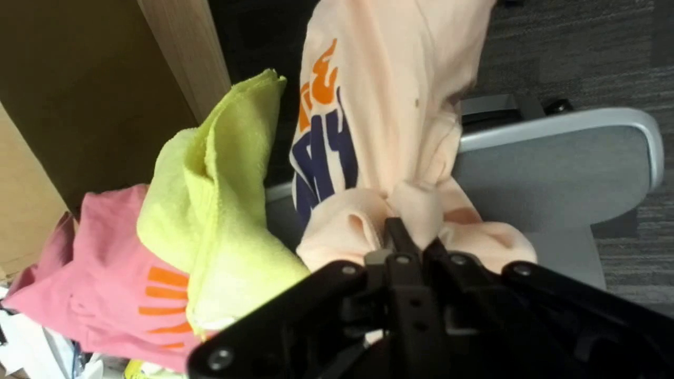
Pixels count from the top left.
> Camera-to-spot at pixel 272,59 range?
A) 0.660 metres
B) 1.325 metres
B
> depth from camera for the peach shirt at pixel 389,95
A) 0.811 metres
B) 0.086 metres
C) 0.384 metres
D) 0.181 metres
D
> Judging by depth only, is the spot at pixel 603,89 nearer to the viewer than the grey chair at pixel 553,173?
A) Yes
B) No
B
> does the spot at pixel 150,169 sit closer to the lens than the spot at pixel 381,92 does
A) No
B) Yes
A
